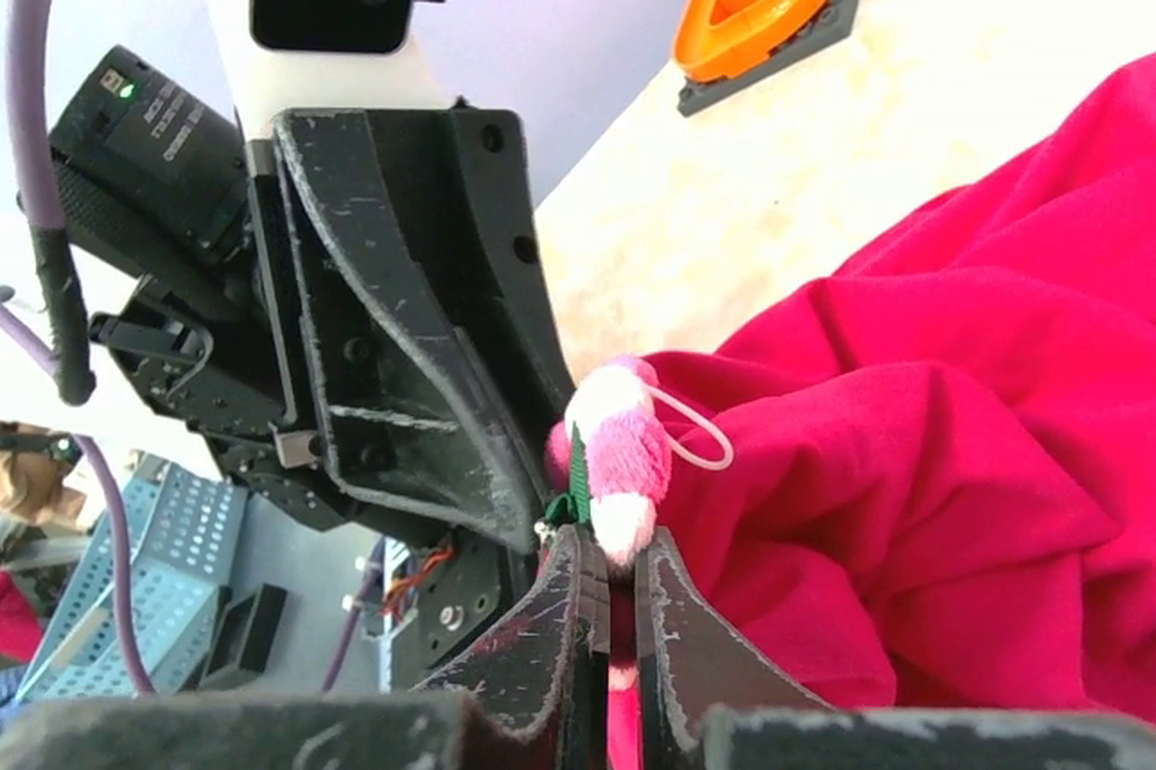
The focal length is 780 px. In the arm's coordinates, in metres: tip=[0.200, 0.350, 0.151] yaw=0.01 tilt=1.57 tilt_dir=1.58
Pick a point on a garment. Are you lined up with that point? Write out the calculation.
Garment: pixel (1054, 507)
Where the gripper would land if lowered straight down: (624, 543)
Error right in the image ~ 0.060 m
Error up in the image ~ 0.026 m
Image right, in the arm's axes = (cos(yaw), sin(yaw)) = (cos(0.01), sin(0.01)) = (1.000, 0.010)
Image up, in the arm's axes = (-sin(yaw), cos(yaw)) = (-0.010, 1.000)
Move = error right * image right + error up * image up = 0.060 * (1.000, 0.010) + 0.026 * (-0.010, 1.000) = (0.060, 0.027) m
Goal = tip + move = (0.200, 0.350) + (0.060, 0.027) = (0.260, 0.377) m
Length of the move = sqrt(0.060**2 + 0.027**2) = 0.066 m
Lined up (within 0.02 m)? 0.066 >= 0.02, so no
